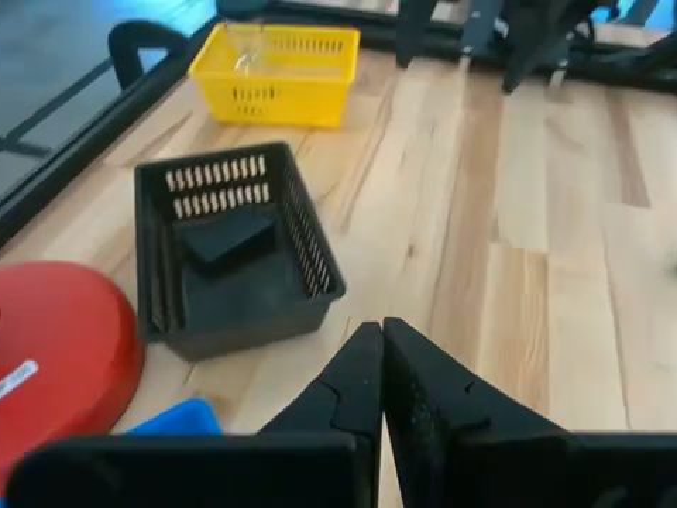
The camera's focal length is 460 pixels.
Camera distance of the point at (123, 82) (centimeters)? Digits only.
56.9
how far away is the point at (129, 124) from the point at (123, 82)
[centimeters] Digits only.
14.9
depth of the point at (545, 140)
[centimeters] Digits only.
45.0
